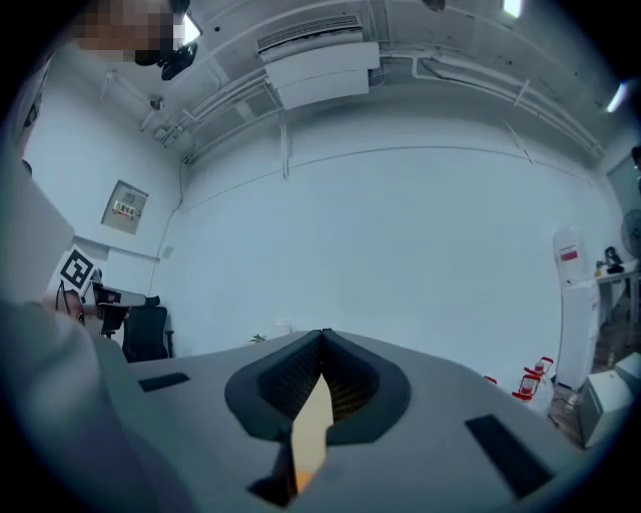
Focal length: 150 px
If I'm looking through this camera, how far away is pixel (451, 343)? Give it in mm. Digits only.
626
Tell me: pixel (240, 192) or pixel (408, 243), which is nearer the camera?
pixel (408, 243)
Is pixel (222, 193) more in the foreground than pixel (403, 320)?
no
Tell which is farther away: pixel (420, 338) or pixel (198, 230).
pixel (198, 230)
